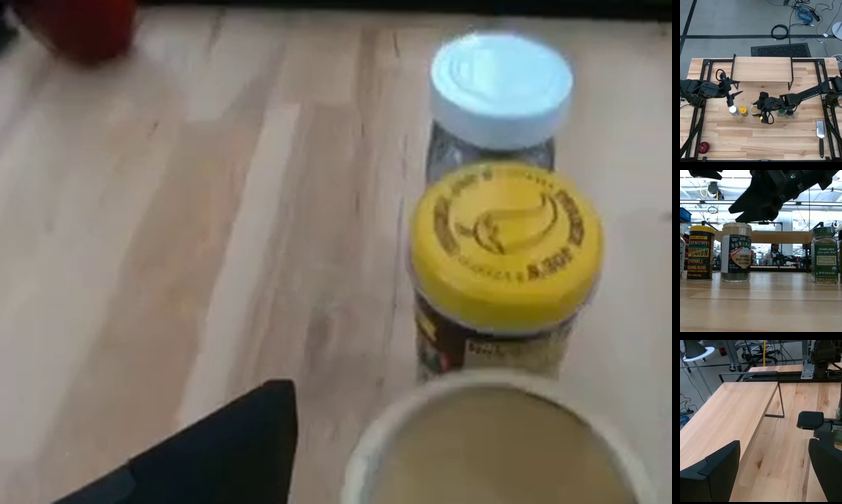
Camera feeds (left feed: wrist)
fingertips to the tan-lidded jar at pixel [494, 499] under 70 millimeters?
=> yes
